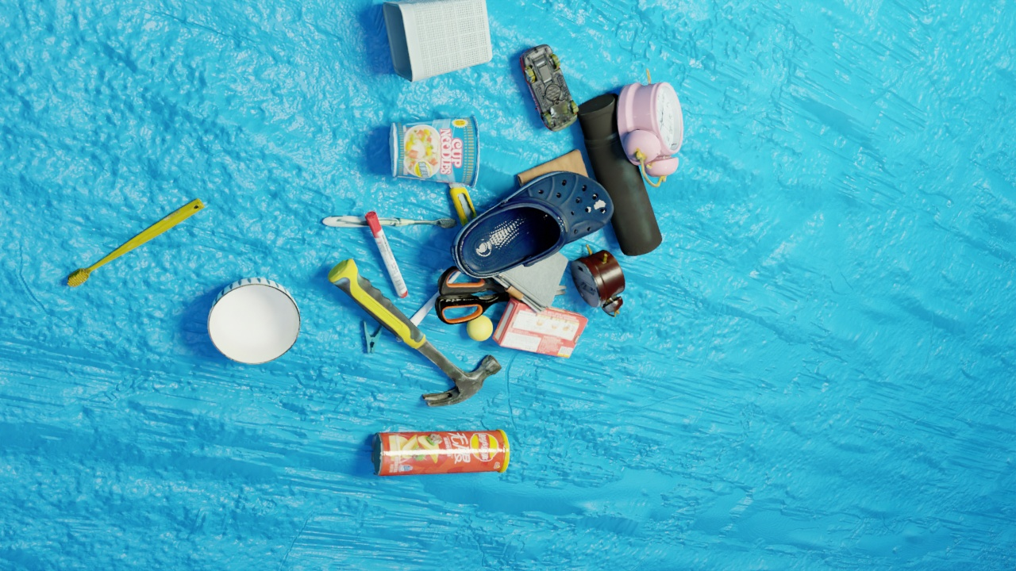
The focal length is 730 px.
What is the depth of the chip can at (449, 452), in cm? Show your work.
Edges: (372, 454), (510, 450)
Actual size across the line of sight ~ 22.3 cm
Size in pixels = sqrt((510 - 372)**2 + (454 - 450)**2) = 138 px
Distance = focal length * actual size / size in pixels = 730 * 22.3 / 138 = 118.0 cm
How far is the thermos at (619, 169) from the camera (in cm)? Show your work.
Edges: (593, 97), (643, 253)
Actual size across the line of sight ~ 24.6 cm
Size in pixels = sqrt((643 - 593)**2 + (253 - 97)**2) = 164 px
Distance = focal length * actual size / size in pixels = 730 * 24.6 / 164 = 109.5 cm
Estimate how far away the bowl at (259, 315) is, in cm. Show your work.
Edges: (207, 320), (300, 320)
Actual size across the line of sight ~ 12.5 cm
Size in pixels = 300 - 207 = 93 px
Distance = focal length * actual size / size in pixels = 730 * 12.5 / 93 = 98.1 cm
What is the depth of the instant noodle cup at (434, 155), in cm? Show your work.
Edges: (390, 151), (479, 151)
Actual size across the line of sight ~ 11.9 cm
Size in pixels = 479 - 390 = 89 px
Distance = focal length * actual size / size in pixels = 730 * 11.9 / 89 = 97.6 cm
